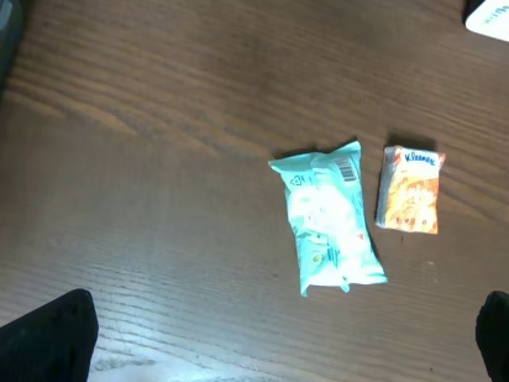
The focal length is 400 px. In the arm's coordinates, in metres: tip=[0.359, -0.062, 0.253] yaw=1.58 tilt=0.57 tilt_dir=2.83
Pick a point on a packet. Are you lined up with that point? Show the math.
Packet: pixel (321, 176)
Going straight down, the gripper lands at: (223, 234)
Offset right in the picture ~ 0.077 m
Offset up in the picture ~ 0.051 m
Picture right, in the arm's axes = (cos(yaw), sin(yaw)) = (cos(1.58), sin(1.58)) = (-0.009, 1.000)
Picture up, in the arm's axes = (-sin(yaw), cos(yaw)) = (-1.000, -0.009)
Move = offset right * picture right + offset up * picture up = 0.077 * (-0.009, 1.000) + 0.051 * (-1.000, -0.009) = (-0.052, 0.077) m
Target = tip + move = (0.359, -0.062) + (-0.052, 0.077) = (0.307, 0.015) m
Distance to move = sqrt((-0.052)**2 + 0.077**2) = 0.093 m
Lined up (within 0.02 m)? 0.093 >= 0.02, so no
